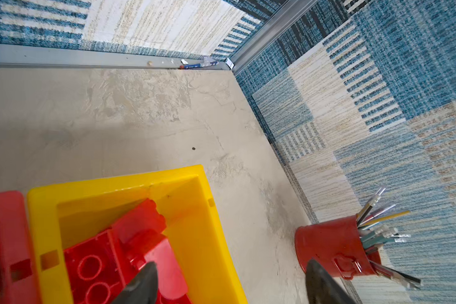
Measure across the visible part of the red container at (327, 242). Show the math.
Actual size ≈ 11.3 cm
Opposite edges: (298, 259), (362, 245)
Apparent size = √((362 - 298)² + (259 - 245)²) = 66 px
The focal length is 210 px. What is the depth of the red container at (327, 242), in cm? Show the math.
Depth = focal length · actual size / apparent size = 210 · 11.3 / 66 = 36.0 cm
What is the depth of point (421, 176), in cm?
40.6
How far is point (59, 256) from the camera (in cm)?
10.1
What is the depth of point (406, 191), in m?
0.426
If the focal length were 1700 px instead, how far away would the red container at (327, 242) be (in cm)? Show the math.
Depth = focal length · actual size / apparent size = 1700 · 11.3 / 66 = 291.1 cm
